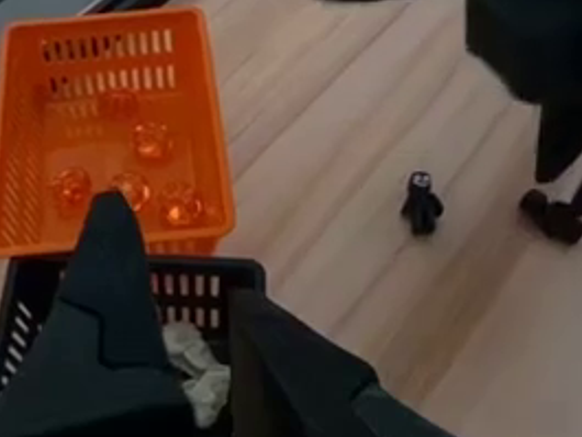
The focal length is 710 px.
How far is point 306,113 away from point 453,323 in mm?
153

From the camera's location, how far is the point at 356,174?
413mm

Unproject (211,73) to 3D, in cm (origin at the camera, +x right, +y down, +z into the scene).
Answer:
(-4.2, -7.6, 37.1)

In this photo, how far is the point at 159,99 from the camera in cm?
42.5

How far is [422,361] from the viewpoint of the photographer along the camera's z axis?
354 mm

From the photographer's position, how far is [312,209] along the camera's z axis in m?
0.397

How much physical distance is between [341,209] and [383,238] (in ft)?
0.090

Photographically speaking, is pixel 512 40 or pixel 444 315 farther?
pixel 444 315

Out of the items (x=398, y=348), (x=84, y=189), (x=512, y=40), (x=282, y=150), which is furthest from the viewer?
(x=282, y=150)

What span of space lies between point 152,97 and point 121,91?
19 mm

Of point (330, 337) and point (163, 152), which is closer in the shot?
point (330, 337)

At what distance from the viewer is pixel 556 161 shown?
35.6 cm

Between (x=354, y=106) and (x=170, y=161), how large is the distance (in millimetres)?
119

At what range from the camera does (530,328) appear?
0.369 m

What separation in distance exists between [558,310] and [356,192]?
117 millimetres

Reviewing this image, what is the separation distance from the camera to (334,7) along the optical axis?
49.2 cm

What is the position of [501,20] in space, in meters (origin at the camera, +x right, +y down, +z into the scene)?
(0.069, -0.066, 0.248)

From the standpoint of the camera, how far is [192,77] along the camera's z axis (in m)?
0.405

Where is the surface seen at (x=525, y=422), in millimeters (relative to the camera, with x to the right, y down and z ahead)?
(105, 92, 342)

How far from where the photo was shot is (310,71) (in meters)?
0.457

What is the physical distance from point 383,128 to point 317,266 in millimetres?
105

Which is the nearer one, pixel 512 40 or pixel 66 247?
pixel 512 40

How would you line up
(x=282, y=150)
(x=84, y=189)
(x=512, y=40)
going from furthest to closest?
(x=282, y=150)
(x=84, y=189)
(x=512, y=40)
